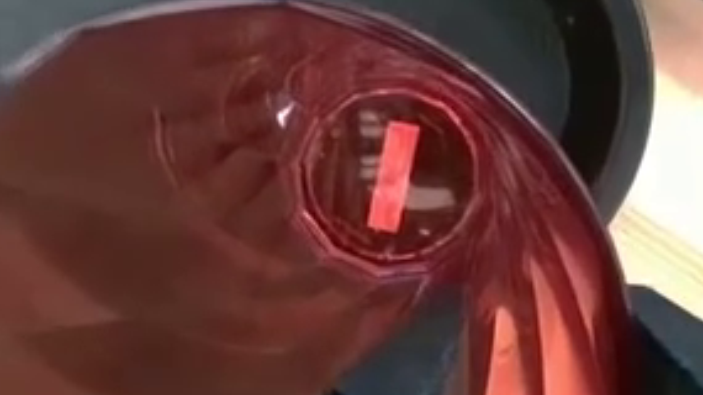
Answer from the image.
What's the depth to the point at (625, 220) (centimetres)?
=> Approximately 24.5 centimeters
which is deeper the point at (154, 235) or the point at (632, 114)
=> The point at (632, 114)
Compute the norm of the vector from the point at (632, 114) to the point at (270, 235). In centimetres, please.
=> Approximately 13.2 centimeters
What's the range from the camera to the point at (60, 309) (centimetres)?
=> Approximately 13.0 centimeters
